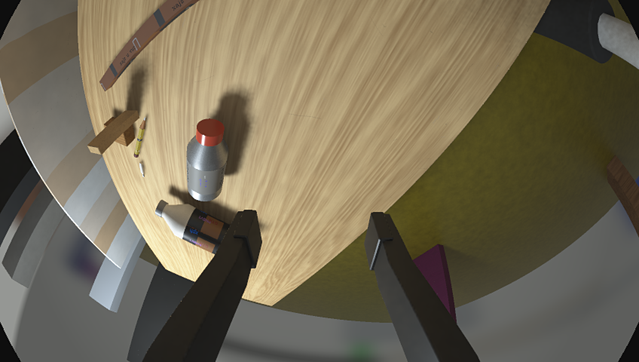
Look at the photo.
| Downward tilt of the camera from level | 45° |
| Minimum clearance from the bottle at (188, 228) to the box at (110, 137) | 6.0 inches |
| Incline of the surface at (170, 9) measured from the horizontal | 0° |
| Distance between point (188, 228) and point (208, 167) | 6.6 inches |
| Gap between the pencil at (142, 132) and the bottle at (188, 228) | 3.4 inches |
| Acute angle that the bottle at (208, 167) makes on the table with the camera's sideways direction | 64° |
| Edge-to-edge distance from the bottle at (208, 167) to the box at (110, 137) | 4.1 inches |
